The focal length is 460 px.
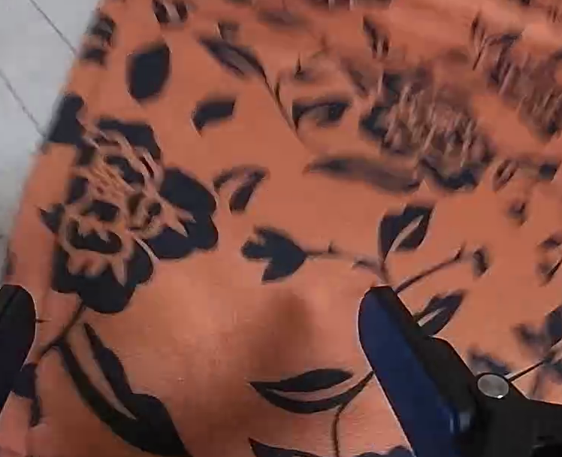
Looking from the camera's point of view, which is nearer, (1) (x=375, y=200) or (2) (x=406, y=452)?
(2) (x=406, y=452)

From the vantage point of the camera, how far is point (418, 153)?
0.205 metres

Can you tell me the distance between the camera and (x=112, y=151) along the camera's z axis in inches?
6.37

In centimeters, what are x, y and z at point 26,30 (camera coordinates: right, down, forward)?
(-11.8, -9.2, 17.9)

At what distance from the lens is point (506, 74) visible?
25.8 cm

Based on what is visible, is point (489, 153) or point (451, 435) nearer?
point (451, 435)

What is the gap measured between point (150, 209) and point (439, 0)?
0.222 metres

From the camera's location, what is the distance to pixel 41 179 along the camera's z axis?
0.150m

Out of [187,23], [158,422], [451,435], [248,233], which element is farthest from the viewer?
[187,23]

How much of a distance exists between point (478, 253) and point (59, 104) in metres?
0.186

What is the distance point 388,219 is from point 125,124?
110 mm

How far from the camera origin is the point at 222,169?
17.2 cm

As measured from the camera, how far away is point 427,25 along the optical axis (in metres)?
0.258

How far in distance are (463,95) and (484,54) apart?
55mm

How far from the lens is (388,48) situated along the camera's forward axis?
23.4cm

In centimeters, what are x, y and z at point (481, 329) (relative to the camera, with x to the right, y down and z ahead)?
(8.3, 4.2, 17.5)

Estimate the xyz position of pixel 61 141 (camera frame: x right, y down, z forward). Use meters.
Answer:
(-0.082, -0.032, 0.158)

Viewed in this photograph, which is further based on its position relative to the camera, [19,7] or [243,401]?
[19,7]

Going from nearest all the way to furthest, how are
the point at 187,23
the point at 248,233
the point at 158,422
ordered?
1. the point at 158,422
2. the point at 248,233
3. the point at 187,23

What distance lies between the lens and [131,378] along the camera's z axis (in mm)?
135

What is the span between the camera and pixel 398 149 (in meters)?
0.202

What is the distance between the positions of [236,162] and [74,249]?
0.069 metres

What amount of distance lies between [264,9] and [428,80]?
0.095 meters
